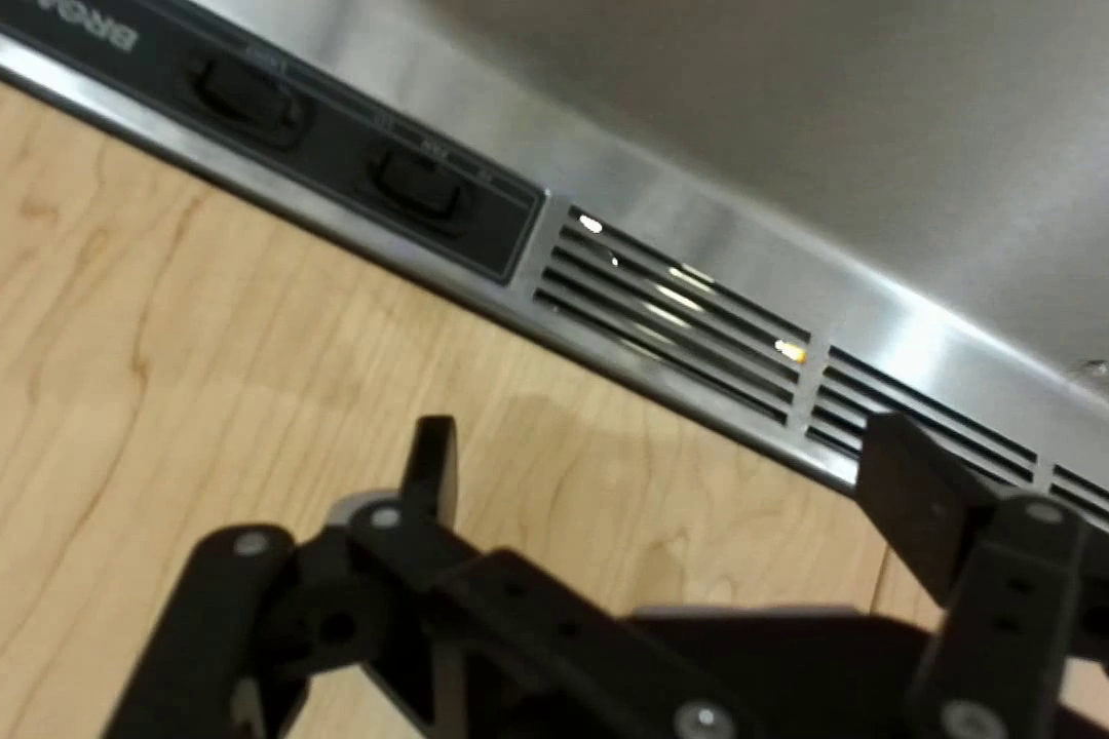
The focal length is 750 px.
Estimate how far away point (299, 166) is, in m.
0.192
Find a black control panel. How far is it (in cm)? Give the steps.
Pixel: (343, 134)
Edge pixels: (224, 146), (275, 45)
Span in pixels = sqrt((275 - 224)^2 + (146 - 45)^2) = 113 px
Actual span: about 3.0 cm
Distance from the camera = focal length * actual span / span in pixels = 750 * 3.0 / 113 = 19.9 cm
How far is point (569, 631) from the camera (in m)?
0.084
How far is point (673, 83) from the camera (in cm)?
20.2
